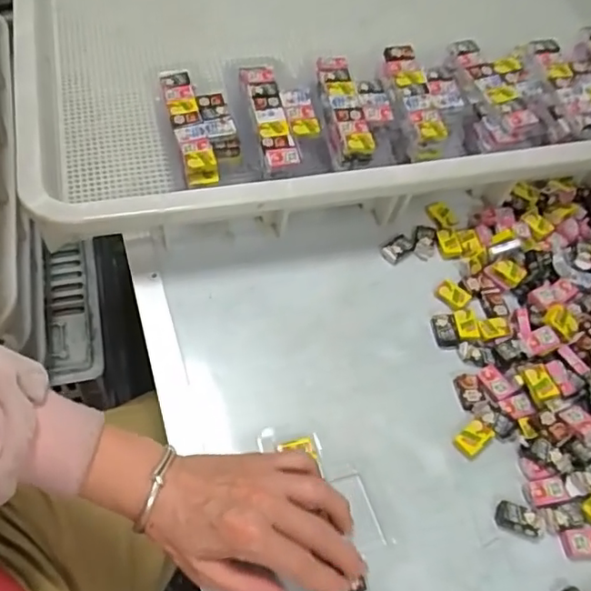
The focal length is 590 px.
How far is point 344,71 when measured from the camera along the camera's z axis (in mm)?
556

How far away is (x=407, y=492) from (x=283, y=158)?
0.900 ft

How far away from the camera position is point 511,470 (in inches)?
17.46

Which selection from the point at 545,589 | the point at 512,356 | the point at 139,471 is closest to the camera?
the point at 139,471

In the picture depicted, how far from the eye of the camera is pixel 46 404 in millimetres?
346

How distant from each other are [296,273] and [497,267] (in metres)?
0.170

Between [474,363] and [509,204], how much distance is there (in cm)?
16.8

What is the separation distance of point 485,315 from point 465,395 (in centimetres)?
8.0

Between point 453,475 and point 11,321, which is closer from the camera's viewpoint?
point 453,475

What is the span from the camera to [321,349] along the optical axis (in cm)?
48.2

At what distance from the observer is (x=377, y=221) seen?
22.07 inches

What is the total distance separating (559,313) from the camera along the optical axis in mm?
499

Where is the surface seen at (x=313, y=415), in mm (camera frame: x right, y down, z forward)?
(11, 92, 446)

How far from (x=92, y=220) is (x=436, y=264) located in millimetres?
297

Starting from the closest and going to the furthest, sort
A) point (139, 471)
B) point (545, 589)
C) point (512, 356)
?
1. point (139, 471)
2. point (545, 589)
3. point (512, 356)

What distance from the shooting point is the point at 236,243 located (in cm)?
53.2

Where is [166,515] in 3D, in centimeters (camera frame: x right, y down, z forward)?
(-8.1, 13.8, 35.3)

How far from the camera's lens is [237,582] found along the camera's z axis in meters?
0.355

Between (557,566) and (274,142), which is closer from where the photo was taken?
(557,566)

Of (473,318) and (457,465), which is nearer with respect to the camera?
(457,465)

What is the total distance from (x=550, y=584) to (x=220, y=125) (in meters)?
0.424

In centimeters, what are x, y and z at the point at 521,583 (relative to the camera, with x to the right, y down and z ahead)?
(14.6, 19.1, 40.5)

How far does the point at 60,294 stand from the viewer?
0.738 metres
